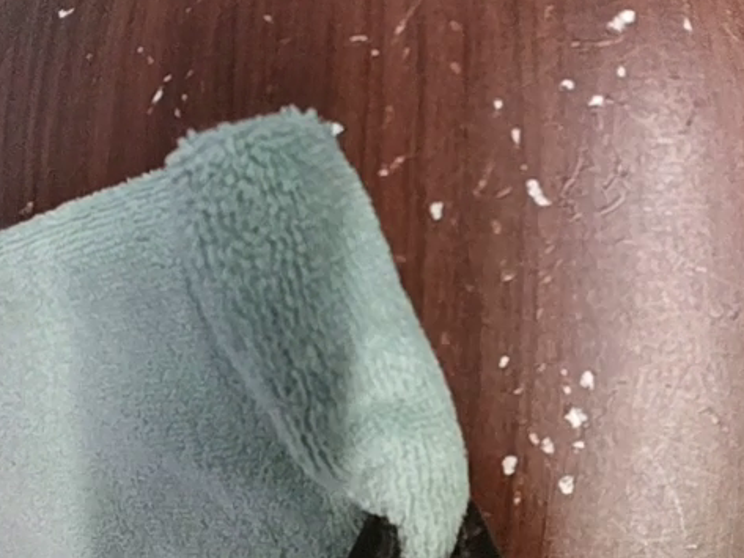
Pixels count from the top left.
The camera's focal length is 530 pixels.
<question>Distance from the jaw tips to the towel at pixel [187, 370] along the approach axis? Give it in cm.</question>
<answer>1.7 centimeters</answer>
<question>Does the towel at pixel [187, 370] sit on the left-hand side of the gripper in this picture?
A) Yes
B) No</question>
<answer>A)</answer>
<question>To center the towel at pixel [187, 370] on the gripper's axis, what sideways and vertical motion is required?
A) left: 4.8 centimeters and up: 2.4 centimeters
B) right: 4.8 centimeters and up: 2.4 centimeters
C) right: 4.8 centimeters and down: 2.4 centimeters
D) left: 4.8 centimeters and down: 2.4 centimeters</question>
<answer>A)</answer>
